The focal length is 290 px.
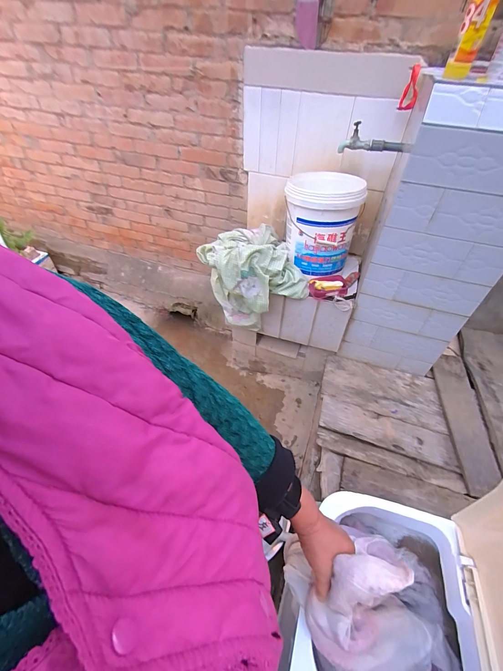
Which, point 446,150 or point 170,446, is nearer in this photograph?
point 170,446

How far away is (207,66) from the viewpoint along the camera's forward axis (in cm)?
113.9

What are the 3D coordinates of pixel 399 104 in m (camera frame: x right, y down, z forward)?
(0.532, -0.829, 1.052)

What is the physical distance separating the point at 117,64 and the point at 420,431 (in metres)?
1.976

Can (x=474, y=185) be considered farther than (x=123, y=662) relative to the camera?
Yes

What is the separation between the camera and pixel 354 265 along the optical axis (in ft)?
4.537

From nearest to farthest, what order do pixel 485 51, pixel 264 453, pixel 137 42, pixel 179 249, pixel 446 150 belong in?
pixel 264 453
pixel 446 150
pixel 485 51
pixel 137 42
pixel 179 249

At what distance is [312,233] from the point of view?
112.1 centimetres

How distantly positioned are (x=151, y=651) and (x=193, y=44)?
159.9 centimetres

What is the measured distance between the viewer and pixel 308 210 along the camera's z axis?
1.069m

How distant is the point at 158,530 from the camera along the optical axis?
5.72 inches

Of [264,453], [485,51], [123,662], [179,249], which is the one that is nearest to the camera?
[123,662]

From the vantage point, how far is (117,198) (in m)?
1.754

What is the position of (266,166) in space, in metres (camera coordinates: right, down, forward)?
(0.069, -0.790, 1.374)

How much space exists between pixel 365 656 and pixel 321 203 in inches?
44.06

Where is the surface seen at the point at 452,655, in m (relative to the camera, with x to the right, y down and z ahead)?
(0.358, 0.569, 0.523)

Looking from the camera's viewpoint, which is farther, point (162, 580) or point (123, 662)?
point (162, 580)

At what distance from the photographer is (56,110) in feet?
4.941

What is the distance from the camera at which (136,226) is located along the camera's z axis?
1836 mm

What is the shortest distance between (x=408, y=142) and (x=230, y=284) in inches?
30.59

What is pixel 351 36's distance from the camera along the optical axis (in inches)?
37.54

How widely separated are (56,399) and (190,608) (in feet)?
0.388

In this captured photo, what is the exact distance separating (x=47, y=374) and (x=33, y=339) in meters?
0.019
